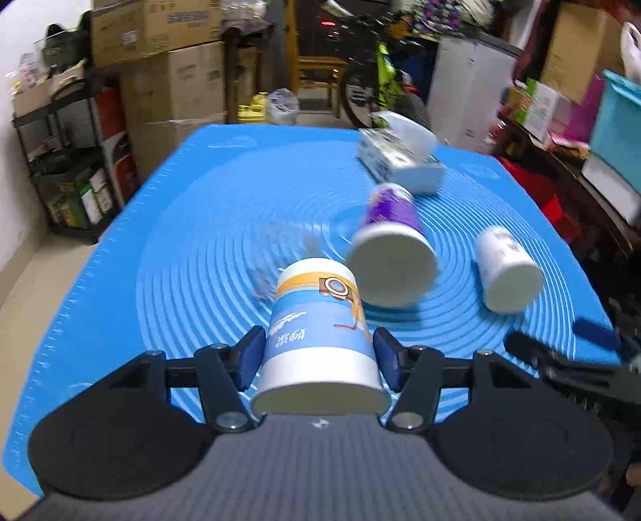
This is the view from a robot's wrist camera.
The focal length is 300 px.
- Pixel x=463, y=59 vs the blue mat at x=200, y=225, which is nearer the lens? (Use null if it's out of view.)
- the blue mat at x=200, y=225
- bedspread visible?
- no
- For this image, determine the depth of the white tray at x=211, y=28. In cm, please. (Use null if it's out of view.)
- null
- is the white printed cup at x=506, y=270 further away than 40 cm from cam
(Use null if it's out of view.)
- no
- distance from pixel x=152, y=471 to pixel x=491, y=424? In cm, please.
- ~7.0 cm
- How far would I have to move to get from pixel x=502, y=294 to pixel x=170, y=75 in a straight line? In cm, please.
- ~102.2 cm
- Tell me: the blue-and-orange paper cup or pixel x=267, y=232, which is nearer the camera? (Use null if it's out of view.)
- the blue-and-orange paper cup
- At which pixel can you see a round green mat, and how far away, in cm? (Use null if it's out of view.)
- null
